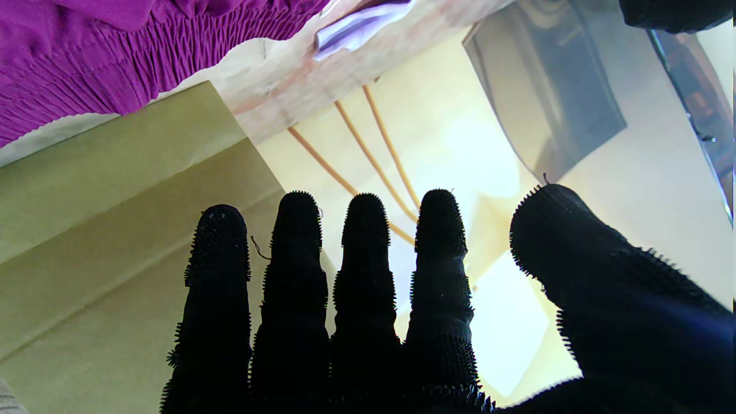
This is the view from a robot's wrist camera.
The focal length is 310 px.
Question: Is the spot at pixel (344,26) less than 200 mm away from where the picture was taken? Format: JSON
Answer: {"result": false}

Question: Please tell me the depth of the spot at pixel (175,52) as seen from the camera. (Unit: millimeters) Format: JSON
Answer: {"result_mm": 189}

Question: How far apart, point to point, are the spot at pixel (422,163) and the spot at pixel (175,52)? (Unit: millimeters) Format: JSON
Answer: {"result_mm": 479}

